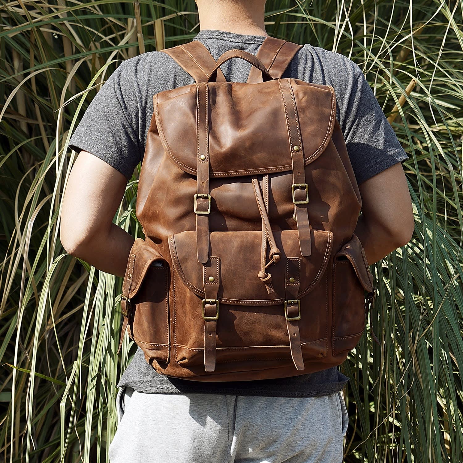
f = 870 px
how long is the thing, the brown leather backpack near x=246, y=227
Somewhere around 0.48 meters.
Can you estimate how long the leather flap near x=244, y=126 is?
close to 0.26 meters
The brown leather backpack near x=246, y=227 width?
Something like 0.31 meters.
